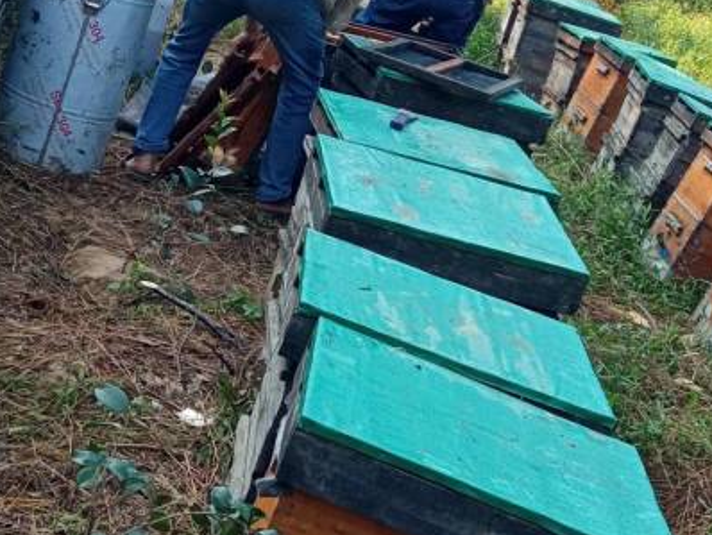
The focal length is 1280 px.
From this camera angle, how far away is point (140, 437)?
11.6ft

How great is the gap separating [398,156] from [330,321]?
53.5 inches

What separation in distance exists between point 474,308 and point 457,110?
85.0 inches

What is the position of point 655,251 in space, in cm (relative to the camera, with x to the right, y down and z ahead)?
(161, -9, 691)

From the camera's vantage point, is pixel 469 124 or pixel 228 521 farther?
pixel 469 124

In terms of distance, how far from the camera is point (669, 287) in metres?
6.56

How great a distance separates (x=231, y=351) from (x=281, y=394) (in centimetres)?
132

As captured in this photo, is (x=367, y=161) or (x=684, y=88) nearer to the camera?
(x=367, y=161)

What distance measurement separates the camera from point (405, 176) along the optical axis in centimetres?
376

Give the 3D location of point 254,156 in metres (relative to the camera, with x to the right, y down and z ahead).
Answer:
(-0.44, -0.49, 5.58)

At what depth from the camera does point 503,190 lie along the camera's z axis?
397cm

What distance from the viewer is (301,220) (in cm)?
387

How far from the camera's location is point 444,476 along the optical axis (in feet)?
7.46

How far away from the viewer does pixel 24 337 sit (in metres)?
3.78

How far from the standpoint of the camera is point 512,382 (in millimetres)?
2815

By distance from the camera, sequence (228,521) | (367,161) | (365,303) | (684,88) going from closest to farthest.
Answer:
1. (228,521)
2. (365,303)
3. (367,161)
4. (684,88)

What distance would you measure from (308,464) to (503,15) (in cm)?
902

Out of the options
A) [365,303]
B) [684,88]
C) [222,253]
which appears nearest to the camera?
[365,303]

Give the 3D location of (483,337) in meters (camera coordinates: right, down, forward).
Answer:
(0.29, 0.16, 2.97)

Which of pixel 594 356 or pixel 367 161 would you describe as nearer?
pixel 367 161

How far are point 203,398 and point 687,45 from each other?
11.0m

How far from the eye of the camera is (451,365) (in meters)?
2.79

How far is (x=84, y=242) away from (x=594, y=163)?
171 inches
